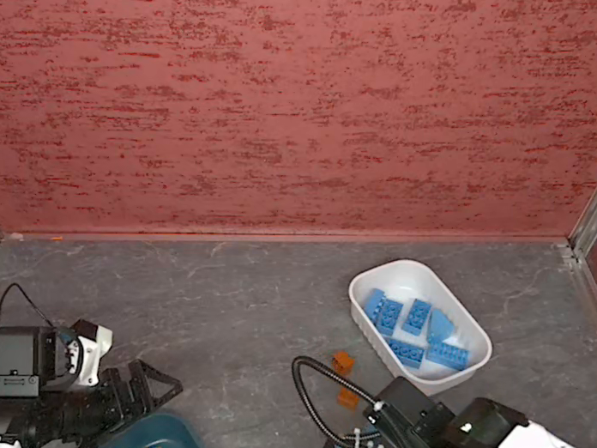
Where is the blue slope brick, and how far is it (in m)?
(439, 326), 1.098 m
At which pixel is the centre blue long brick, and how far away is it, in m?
(414, 320), 1.098 m
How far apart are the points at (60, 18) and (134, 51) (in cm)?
11.6
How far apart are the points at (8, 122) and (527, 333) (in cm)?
98.4
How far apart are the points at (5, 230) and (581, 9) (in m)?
1.10
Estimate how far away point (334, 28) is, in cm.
94.3
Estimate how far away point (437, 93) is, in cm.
102.9
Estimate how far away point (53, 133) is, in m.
1.10
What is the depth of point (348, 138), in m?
1.09
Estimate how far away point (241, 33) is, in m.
0.95
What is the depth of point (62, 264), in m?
1.21
